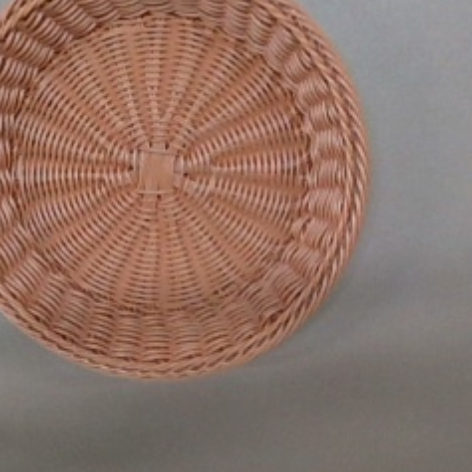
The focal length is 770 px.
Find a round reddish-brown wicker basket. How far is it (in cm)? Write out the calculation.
Pixel: (158, 142)
Edge pixels: (3, 11), (308, 316)
Size in pixels = sqrt((308 - 3)^2 + (316 - 11)^2) = 431 px
Actual size ≈ 29.1 cm
Depth = focal length * actual size / size in pixels = 770 * 29.1 / 431 = 52.0 cm
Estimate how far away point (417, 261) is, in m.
0.59
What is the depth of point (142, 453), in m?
0.63
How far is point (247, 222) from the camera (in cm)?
57.7
